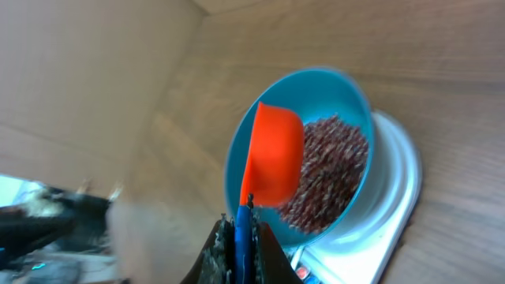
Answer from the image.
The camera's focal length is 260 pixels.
<question>quick one: wrist camera frame, up or down for the fingers to point at the scale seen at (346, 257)</question>
<answer>Down.</answer>
<question>Need to align with the teal bowl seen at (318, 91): what's my horizontal and vertical correction?</question>
<answer>Right by 6.8cm / up by 0.9cm.</answer>
<question>Tell me how far the end effector's fingertips are from the orange scoop.</question>
<answer>Around 4.7cm.</answer>
<question>Should the jaws be shifted right to match up with the scale?</question>
<answer>Yep.</answer>
<question>how far ahead of the gripper tips is the scale along its axis</question>
<answer>Around 9.9cm.</answer>
